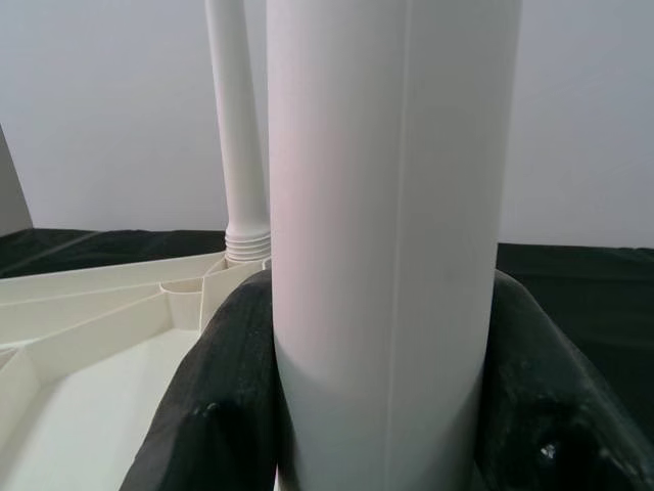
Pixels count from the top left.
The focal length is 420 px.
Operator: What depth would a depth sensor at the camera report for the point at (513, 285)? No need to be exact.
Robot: 72 millimetres.
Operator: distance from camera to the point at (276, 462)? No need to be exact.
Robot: 67 millimetres.
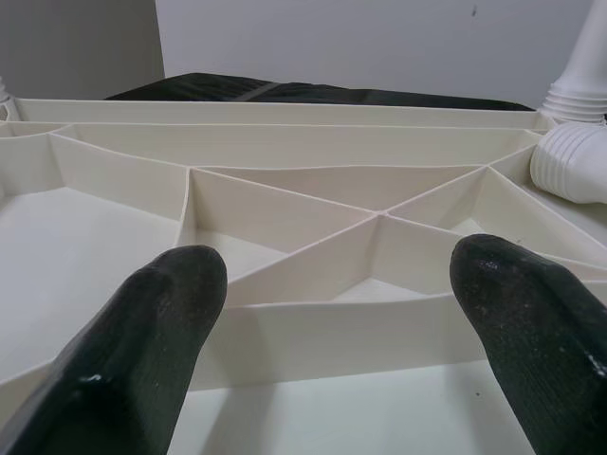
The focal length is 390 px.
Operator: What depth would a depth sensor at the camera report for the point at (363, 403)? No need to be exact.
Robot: 118 millimetres.
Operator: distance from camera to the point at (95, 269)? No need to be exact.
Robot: 155 millimetres.
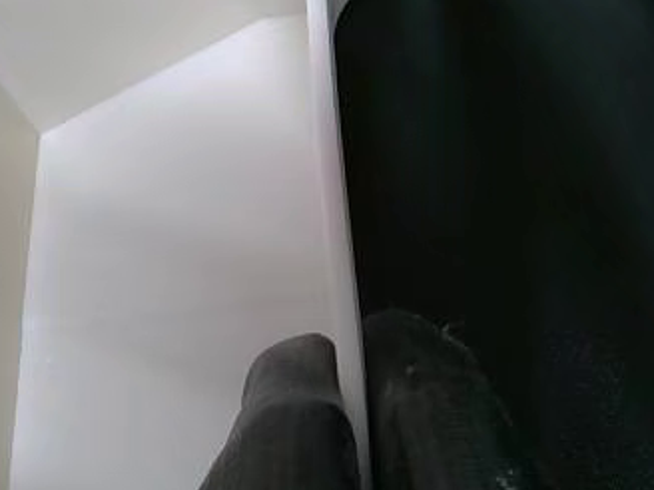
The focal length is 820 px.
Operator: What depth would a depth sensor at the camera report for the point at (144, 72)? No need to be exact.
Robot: 149 millimetres.
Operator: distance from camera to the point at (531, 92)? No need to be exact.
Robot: 125 millimetres.
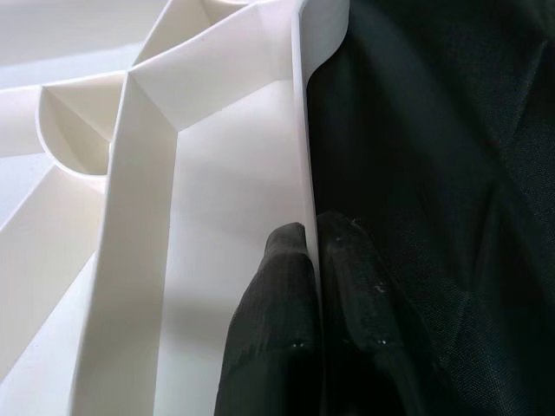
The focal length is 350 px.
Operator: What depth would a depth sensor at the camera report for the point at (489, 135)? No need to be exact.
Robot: 110 millimetres.
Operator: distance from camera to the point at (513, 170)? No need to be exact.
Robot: 103 millimetres.
